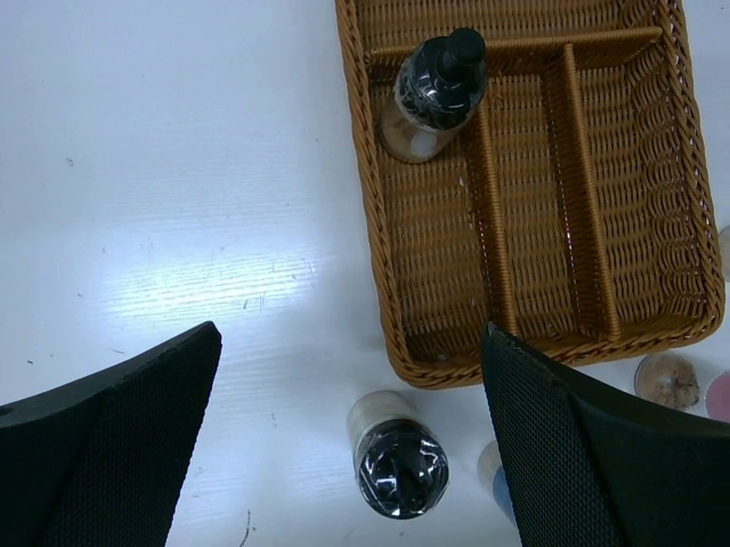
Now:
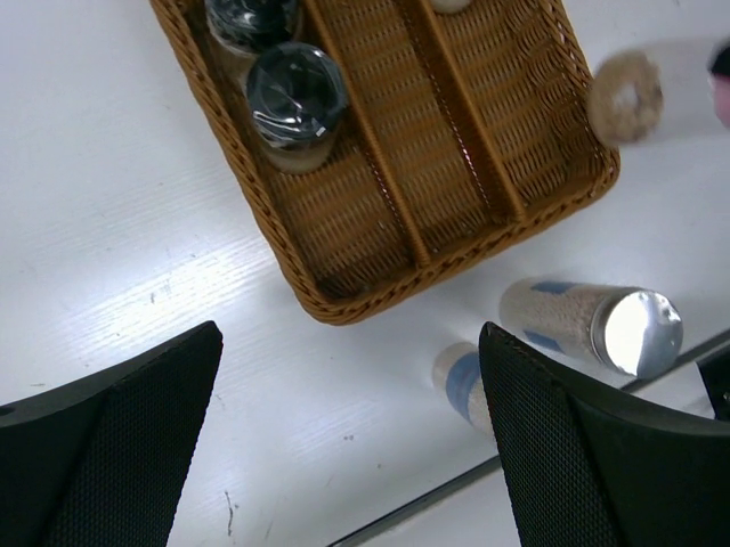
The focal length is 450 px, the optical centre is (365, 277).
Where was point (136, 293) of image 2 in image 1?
[232, 295]
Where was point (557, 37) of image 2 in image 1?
[691, 181]
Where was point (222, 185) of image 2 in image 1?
[342, 222]
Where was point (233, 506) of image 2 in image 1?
[250, 527]
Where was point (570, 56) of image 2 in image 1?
[699, 202]
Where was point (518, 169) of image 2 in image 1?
[616, 289]
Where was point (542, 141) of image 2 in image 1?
[645, 270]
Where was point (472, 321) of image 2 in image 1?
hidden
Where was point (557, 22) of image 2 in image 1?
[695, 168]
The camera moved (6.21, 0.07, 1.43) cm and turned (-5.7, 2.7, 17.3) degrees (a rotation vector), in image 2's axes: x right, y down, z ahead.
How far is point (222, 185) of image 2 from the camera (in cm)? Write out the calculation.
Same point in image 1: (342, 222)
Lens distortion: small
With the camera's turn undone = (342, 222) rotated by (5.7, -2.7, -17.3) degrees = (298, 189)
Shift in x = 298 − 222 = 76 px
Pixels from centre = 298 − 365 = -67 px
Depth = (focal length × move right − pixels from centre × move ahead) ÷ shift = (450 × 6.21 − (-67) × 1.43) ÷ 76 = (2794.5 − (-95.81)) ÷ 76 = 2890.31 ÷ 76 = 38.0 cm
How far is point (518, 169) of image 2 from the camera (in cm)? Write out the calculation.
Same point in image 1: (616, 289)
Lens distortion: small
With the camera's turn undone = (616, 289) rotated by (5.7, -2.7, -17.3) degrees = (577, 174)
Shift in x = 577 − 518 = 59 px
Pixels from centre = 577 − 365 = 212 px
Depth = (focal length × move right − pixels from centre × move ahead) ÷ shift = (450 × 6.21 − 212 × 1.43) ÷ 59 = (2794.5 − 303.16) ÷ 59 = 2491.34 ÷ 59 = 42.2 cm
